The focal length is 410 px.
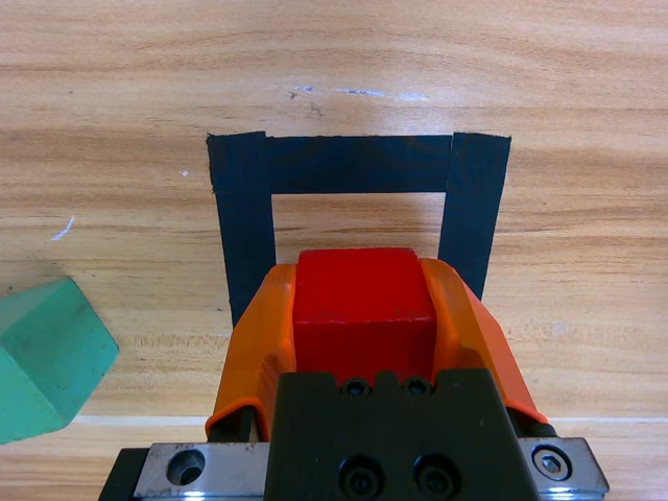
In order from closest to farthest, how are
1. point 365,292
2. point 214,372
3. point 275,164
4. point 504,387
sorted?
point 504,387 → point 365,292 → point 275,164 → point 214,372

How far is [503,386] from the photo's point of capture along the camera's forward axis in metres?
0.087

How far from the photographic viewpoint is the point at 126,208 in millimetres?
149

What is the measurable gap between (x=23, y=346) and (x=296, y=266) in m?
0.093

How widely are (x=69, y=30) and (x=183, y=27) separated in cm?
3.5

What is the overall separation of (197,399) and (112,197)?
0.323ft

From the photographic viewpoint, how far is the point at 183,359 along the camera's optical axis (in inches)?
7.04

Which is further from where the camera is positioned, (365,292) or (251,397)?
(365,292)

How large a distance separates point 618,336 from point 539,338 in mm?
34

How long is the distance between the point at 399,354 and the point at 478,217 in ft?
0.208

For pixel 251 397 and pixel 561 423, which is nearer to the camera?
pixel 251 397

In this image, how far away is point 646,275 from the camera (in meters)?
0.160

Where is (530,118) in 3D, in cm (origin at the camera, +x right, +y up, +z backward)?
(6.5, 4.5, -13.5)

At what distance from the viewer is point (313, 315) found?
0.113 metres

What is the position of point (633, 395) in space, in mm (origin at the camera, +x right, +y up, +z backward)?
(138, -65, -187)

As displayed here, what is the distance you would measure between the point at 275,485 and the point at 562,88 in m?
0.139

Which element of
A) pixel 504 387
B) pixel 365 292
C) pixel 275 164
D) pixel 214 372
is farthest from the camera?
pixel 214 372

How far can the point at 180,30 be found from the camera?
0.408ft

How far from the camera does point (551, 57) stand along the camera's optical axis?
0.416ft

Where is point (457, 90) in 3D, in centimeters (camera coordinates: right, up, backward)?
(4.0, 5.3, -13.1)

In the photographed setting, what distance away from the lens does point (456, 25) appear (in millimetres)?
123

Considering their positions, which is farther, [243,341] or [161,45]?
[161,45]

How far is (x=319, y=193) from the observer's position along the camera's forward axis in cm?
14.6
